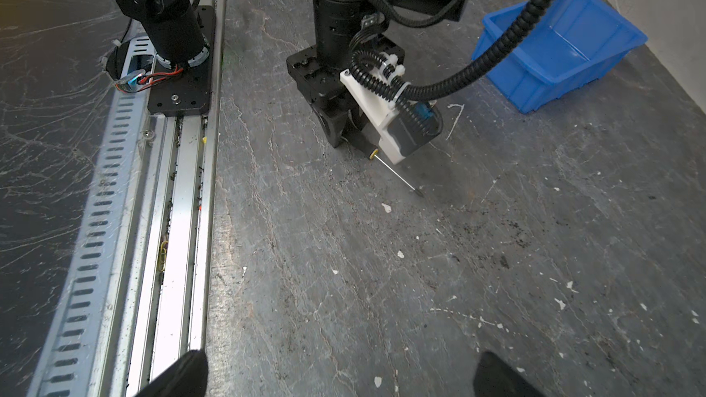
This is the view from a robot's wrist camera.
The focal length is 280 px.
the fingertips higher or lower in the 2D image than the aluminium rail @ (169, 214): Lower.
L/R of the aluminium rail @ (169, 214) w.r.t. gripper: Left.
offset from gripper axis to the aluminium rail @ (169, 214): Left by 18.9cm / down by 6.0cm.
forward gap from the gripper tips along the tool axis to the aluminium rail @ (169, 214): 20.6cm.
